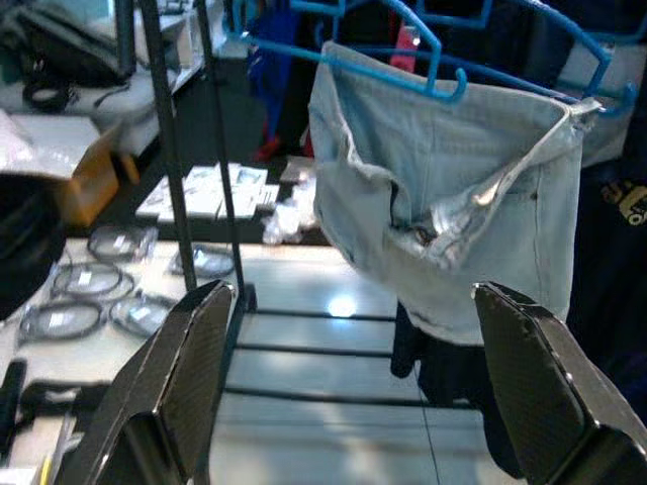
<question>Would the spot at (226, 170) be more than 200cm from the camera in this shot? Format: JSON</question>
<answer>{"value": false}</answer>
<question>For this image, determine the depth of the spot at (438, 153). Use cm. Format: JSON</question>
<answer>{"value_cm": 43.4}</answer>
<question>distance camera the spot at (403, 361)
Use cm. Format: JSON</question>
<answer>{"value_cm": 78.9}</answer>
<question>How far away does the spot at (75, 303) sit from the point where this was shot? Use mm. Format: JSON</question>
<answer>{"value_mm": 1179}</answer>
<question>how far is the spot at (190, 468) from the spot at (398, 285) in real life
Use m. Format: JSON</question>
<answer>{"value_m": 0.506}</answer>
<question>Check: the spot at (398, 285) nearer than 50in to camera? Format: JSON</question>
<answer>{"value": true}</answer>
